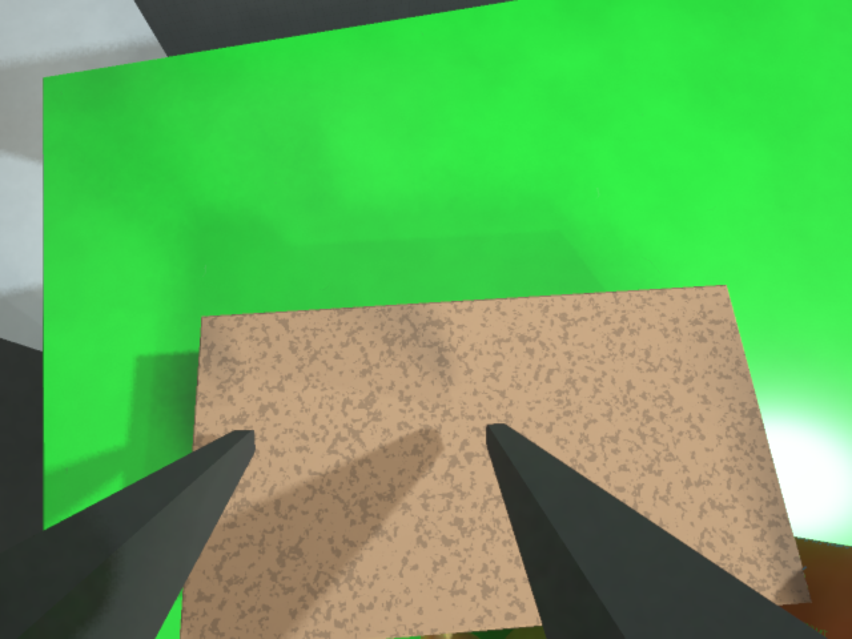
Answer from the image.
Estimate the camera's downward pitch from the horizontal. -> 73 degrees
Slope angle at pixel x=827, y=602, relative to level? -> 90 degrees
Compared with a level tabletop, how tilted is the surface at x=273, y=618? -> 0 degrees
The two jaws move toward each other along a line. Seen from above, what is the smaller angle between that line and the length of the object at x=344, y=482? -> 2 degrees
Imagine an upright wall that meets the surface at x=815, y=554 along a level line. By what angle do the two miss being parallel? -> 0 degrees
